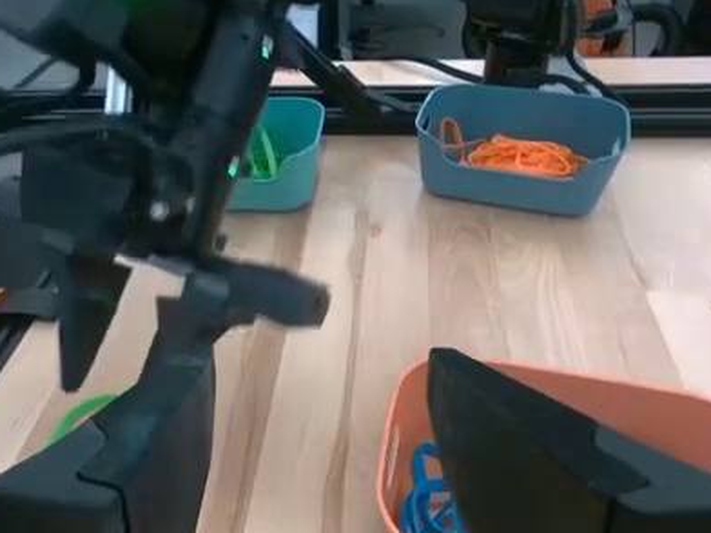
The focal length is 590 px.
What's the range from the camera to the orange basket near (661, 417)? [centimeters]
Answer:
26.9 cm
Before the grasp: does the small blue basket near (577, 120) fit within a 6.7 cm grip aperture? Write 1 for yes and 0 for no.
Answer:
0
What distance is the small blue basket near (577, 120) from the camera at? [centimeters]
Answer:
48.3 cm
